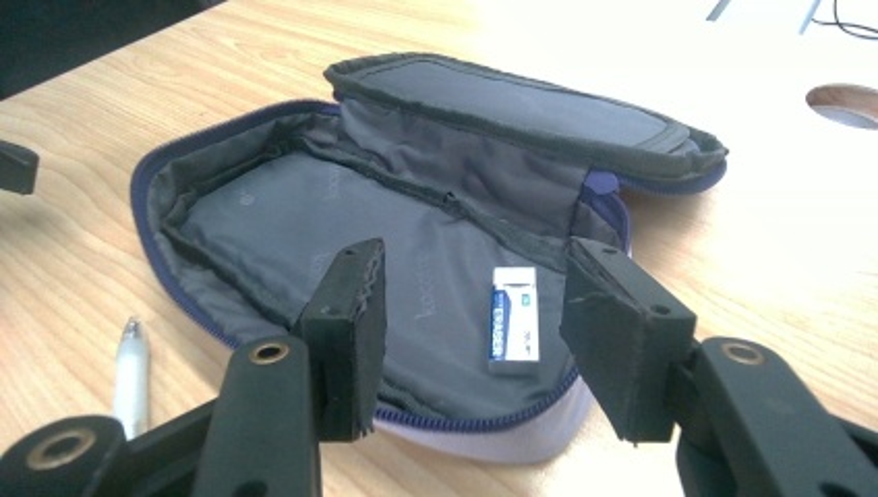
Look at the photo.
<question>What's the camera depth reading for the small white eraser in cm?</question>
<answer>17.0 cm</answer>
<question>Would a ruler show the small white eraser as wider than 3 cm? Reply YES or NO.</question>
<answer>NO</answer>
